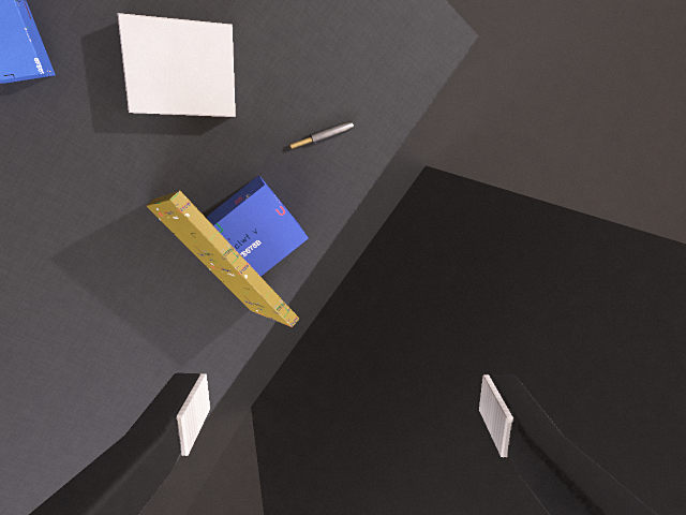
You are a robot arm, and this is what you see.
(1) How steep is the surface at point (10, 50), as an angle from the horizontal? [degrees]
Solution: 0
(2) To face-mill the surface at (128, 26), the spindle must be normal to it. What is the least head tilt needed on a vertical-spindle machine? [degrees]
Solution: 0
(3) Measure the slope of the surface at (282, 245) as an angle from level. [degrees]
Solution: 0
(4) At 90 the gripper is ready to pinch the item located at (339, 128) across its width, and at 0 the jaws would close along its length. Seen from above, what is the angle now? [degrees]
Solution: 18
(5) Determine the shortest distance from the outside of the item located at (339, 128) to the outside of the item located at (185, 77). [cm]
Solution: 4.5
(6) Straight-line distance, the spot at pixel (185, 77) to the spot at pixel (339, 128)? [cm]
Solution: 11.4
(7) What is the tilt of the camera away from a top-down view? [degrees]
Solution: 25
